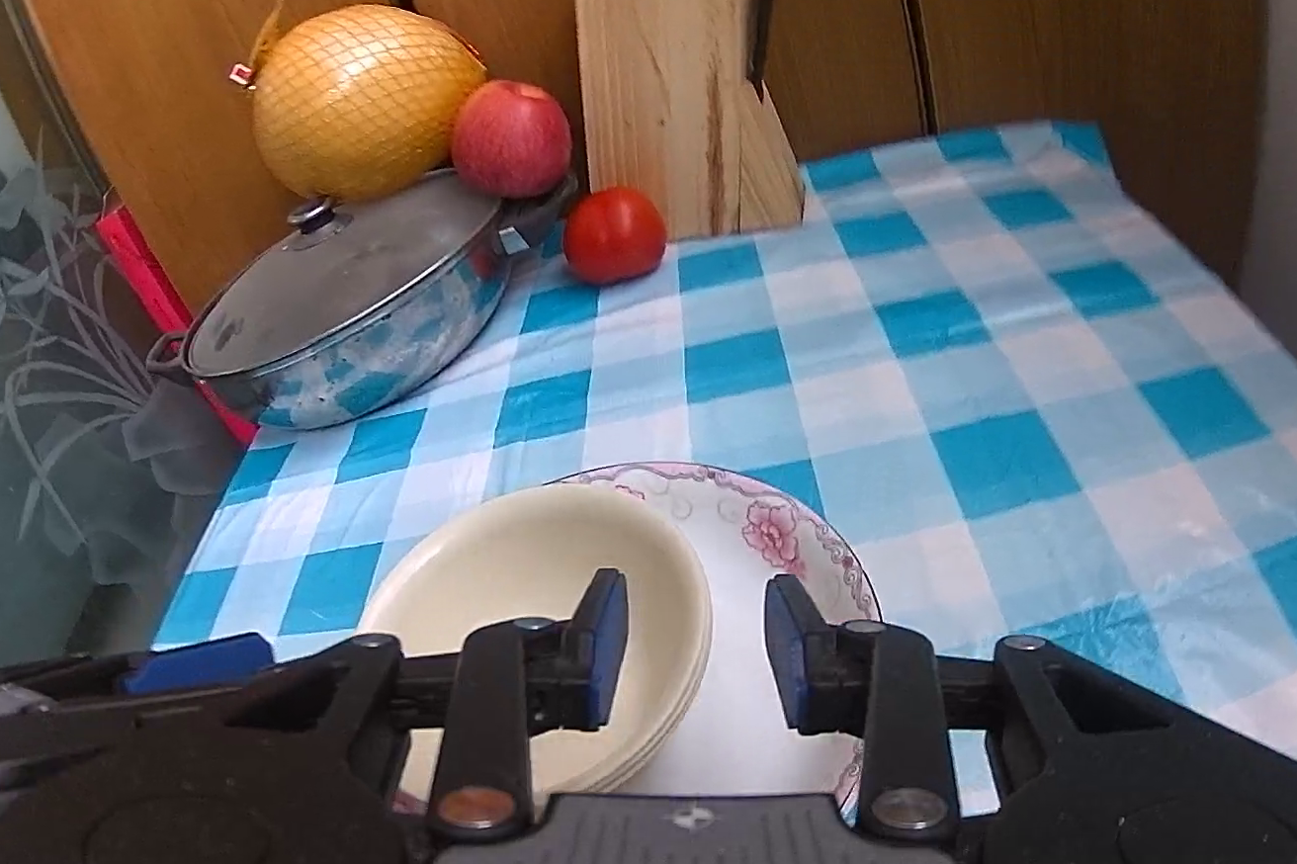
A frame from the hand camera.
The tomato less wide than 20 centimeters?
Yep.
Check which of the knife block and the large white bowl at (523, 555) is farther from the camera. Use a full sentence.
From the camera's viewpoint, the farther of the knife block and the large white bowl at (523, 555) is the knife block.
The netted pomelo or the floral plate, farther from camera? Use a full sentence.
Of the netted pomelo and the floral plate, the more remote from the camera is the netted pomelo.
